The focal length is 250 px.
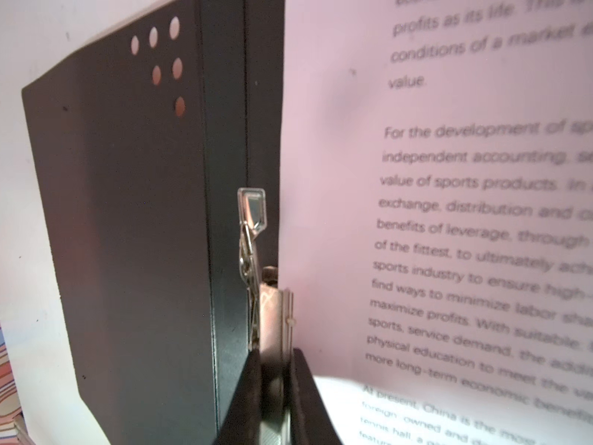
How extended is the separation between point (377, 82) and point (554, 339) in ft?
0.273

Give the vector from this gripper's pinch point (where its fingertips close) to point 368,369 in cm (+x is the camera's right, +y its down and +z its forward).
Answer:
(3.8, 0.3, 0.7)

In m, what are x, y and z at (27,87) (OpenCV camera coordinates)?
(-0.232, -0.109, 0.193)

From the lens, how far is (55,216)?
0.206 meters

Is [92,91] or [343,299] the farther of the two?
[92,91]

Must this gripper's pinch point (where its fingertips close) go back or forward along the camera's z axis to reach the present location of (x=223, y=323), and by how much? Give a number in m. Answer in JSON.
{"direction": "forward", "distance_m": 0.028}

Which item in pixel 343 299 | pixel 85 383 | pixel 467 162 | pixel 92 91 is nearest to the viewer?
pixel 467 162

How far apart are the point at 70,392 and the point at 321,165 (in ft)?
1.352

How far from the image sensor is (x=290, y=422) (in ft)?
0.263

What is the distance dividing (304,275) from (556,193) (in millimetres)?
75

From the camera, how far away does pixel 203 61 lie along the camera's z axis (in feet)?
0.315

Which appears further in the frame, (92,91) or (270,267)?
(92,91)

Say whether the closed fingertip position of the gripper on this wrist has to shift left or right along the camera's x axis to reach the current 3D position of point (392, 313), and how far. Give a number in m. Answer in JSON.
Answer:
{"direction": "right", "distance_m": 0.044}

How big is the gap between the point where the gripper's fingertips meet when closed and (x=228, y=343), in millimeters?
40

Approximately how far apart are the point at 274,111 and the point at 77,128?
0.161 m

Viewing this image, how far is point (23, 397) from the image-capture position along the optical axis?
39.0 centimetres

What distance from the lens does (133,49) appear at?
0.113 m

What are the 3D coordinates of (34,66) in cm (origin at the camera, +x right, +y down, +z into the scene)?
(-21.7, -12.1, 18.7)

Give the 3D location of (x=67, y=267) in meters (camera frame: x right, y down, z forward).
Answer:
(-0.210, 0.039, 0.210)

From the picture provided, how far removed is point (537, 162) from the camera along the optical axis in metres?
0.068

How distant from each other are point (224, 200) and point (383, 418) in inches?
4.15

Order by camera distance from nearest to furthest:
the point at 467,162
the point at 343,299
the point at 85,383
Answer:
the point at 467,162 < the point at 343,299 < the point at 85,383

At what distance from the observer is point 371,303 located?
0.095m

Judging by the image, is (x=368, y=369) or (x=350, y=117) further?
(x=368, y=369)

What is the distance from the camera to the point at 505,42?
6.5 centimetres

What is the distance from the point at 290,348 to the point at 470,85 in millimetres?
96

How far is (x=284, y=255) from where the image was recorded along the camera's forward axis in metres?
0.103
